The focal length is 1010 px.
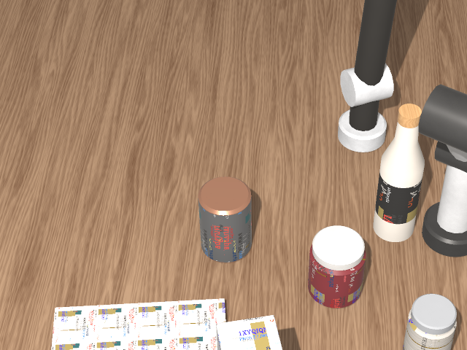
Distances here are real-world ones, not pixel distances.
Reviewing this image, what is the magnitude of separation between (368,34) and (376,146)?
22.4cm

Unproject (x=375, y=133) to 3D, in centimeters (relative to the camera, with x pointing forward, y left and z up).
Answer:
(158.3, -22.3, 6.5)

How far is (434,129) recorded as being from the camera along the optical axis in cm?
121.4

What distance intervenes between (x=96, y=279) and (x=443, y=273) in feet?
1.618

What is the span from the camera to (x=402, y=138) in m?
1.346

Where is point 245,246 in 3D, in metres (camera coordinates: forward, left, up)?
(1.438, -0.017, -0.102)

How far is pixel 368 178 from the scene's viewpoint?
156.4cm

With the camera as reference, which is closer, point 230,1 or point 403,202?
point 403,202

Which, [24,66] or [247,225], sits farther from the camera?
[24,66]

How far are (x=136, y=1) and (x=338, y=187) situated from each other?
1.965 ft

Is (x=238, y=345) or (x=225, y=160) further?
(x=225, y=160)

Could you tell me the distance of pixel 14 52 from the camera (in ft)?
5.896

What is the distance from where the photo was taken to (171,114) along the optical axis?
1.676 m

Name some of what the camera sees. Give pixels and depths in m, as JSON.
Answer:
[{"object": "jar", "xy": [336, 266], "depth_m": 1.324}]

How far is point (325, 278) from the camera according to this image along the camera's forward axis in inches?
52.87

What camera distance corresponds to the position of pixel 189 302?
4.518 feet

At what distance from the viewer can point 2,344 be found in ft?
4.454

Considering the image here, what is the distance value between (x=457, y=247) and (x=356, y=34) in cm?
53.5
